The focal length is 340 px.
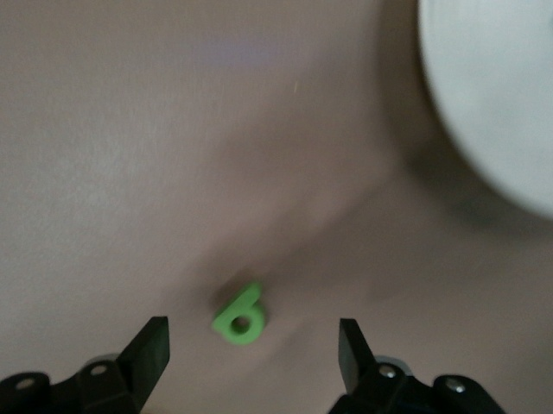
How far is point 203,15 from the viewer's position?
0.156 m

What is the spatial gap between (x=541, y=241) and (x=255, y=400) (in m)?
0.188

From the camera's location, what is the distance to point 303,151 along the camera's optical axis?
0.170m

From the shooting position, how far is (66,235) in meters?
0.175

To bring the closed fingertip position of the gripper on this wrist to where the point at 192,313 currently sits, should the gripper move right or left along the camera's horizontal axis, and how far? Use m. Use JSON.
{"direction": "left", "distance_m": 0.038}

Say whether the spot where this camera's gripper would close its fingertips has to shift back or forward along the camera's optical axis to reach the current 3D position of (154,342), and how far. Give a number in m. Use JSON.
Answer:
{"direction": "back", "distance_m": 0.029}

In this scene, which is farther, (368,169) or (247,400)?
(247,400)

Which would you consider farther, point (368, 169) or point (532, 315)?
point (532, 315)

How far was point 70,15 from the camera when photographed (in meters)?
0.154

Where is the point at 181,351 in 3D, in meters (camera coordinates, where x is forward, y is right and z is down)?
(0.191, -0.056, 0.083)

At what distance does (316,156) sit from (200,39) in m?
0.079

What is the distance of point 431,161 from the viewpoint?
0.172 m

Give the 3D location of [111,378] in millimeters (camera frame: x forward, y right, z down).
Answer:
(105, -53, 54)

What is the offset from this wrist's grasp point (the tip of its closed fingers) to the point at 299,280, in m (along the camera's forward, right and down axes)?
(0.021, 0.022, -0.020)

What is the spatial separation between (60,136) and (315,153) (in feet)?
0.420

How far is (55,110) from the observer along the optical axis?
6.40 inches

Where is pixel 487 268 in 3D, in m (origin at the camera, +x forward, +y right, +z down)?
(0.186, 0.117, 0.034)

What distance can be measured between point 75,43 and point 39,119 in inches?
1.62

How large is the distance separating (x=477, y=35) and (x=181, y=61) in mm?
141

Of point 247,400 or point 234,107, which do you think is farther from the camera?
point 247,400

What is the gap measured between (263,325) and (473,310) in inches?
4.78

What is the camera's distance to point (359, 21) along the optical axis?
0.158 metres

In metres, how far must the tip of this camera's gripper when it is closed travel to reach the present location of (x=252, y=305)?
0.019

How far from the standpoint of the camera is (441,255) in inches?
7.22

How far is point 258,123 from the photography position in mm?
167
